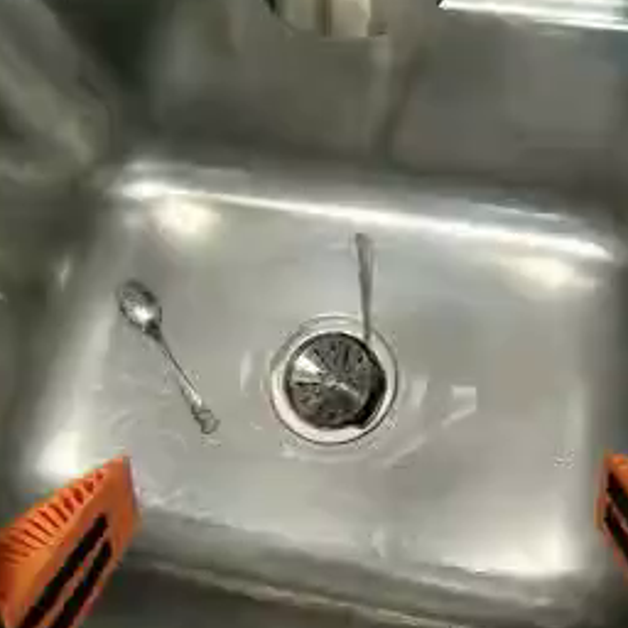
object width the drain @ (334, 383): 11 cm
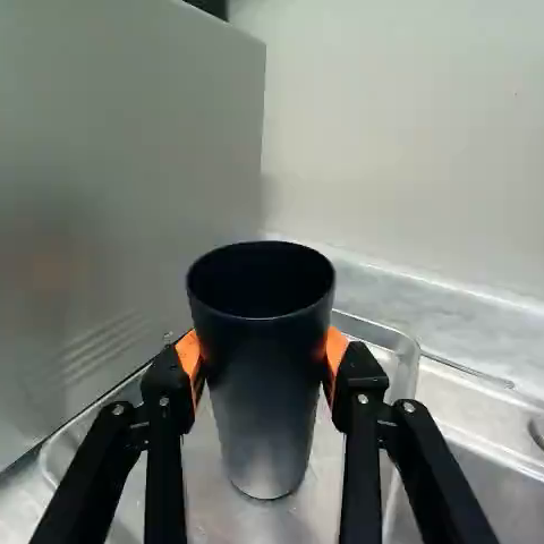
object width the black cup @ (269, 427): 5 cm
